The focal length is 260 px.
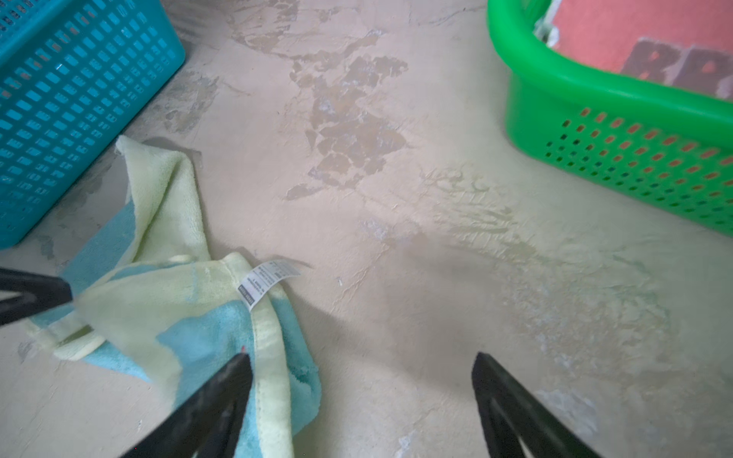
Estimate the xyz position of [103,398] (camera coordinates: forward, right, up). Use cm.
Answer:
(20.2, -20.3, -12.7)

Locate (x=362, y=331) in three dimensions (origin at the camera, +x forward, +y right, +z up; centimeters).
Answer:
(18.4, 0.0, -7.1)

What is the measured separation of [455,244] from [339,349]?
110 millimetres

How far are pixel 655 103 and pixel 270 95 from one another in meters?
0.29

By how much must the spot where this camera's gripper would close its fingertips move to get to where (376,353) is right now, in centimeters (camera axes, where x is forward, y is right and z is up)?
(8.4, 1.1, -3.2)

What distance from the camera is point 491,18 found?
13.3 cm

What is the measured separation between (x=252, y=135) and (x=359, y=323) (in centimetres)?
20.3

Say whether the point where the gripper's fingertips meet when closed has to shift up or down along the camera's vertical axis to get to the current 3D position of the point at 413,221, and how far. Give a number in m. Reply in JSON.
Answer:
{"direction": "up", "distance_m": 0.053}

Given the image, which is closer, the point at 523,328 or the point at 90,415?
the point at 523,328

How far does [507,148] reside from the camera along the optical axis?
0.21m

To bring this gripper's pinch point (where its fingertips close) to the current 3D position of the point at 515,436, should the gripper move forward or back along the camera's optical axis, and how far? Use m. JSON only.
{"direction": "back", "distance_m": 0.020}

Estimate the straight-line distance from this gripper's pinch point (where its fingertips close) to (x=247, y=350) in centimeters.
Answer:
9.4

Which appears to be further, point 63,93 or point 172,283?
point 63,93

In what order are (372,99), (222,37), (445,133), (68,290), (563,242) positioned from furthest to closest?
(222,37) > (372,99) > (445,133) > (563,242) > (68,290)

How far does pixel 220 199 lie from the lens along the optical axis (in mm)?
246

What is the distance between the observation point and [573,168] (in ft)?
0.59

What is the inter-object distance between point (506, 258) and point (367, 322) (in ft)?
0.35

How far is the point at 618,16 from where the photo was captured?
0.551ft

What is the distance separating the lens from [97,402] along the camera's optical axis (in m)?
0.20

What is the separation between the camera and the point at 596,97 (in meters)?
0.11

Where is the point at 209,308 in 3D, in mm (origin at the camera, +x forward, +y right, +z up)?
(172, -102, -52)

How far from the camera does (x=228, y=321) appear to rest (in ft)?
0.54

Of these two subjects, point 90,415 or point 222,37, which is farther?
point 222,37

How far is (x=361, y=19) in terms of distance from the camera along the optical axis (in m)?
0.29

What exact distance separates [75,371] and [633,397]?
0.40 metres

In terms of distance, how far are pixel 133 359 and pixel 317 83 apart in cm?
26.2

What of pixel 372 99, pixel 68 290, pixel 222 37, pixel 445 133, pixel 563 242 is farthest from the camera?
pixel 222 37
